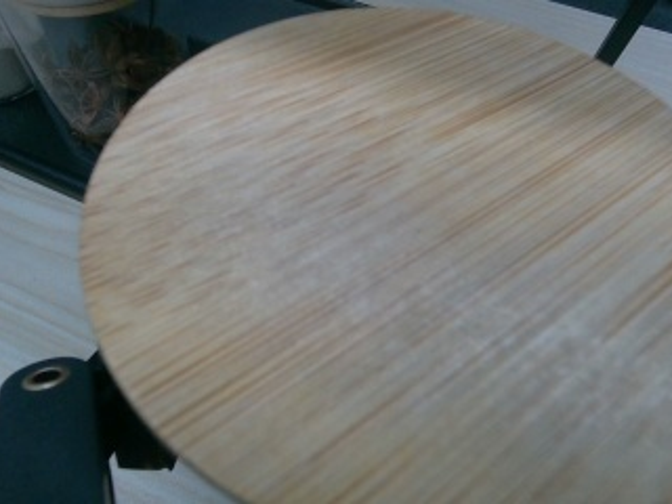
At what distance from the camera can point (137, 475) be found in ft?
0.470

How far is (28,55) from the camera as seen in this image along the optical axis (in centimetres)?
16.4

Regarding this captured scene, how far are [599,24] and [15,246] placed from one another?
40.8 centimetres

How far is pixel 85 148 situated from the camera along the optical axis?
20.0 cm

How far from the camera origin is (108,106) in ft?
0.603

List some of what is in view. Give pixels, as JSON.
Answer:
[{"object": "bamboo-lidded jar", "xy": [429, 253]}]

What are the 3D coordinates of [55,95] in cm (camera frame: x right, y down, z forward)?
(-11.1, -6.2, 17.8)

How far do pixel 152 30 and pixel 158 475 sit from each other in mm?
159

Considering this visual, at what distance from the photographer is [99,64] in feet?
0.548

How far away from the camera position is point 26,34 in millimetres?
155

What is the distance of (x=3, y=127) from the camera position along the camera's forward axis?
21.3 cm

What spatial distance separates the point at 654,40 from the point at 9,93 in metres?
0.417

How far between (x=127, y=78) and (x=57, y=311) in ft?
0.313

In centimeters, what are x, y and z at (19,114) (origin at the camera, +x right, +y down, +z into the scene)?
(-15.4, -6.7, 21.8)

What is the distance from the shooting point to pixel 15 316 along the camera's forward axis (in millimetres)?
172
